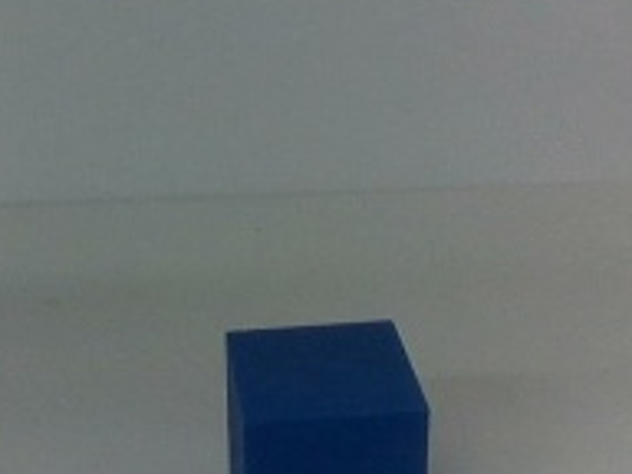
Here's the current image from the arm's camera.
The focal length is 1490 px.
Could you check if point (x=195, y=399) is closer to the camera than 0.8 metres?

Yes

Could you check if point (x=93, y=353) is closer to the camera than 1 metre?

Yes

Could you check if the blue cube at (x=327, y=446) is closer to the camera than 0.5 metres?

Yes

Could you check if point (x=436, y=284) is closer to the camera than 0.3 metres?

No

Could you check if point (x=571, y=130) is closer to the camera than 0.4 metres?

No

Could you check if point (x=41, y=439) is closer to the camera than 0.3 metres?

No

